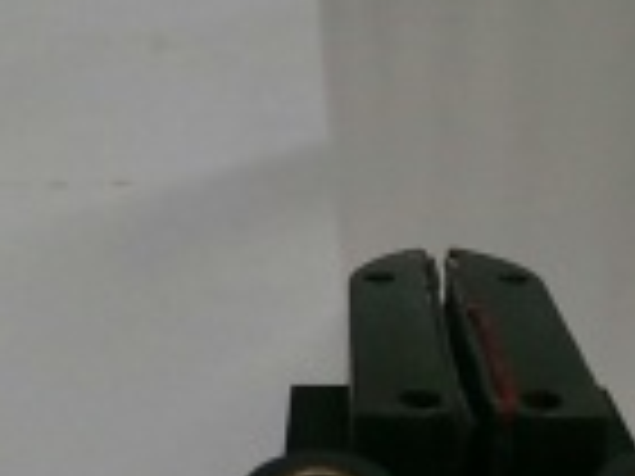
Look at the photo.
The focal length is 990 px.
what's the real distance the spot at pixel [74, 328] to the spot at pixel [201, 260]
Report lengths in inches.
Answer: 1.2
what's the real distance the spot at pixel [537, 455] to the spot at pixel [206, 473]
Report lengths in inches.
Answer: 3.8
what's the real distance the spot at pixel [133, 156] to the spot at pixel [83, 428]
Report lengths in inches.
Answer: 3.4
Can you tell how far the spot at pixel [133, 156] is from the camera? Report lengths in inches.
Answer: 9.3
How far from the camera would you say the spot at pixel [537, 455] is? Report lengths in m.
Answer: 0.075
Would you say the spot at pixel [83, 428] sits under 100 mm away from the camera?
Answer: No
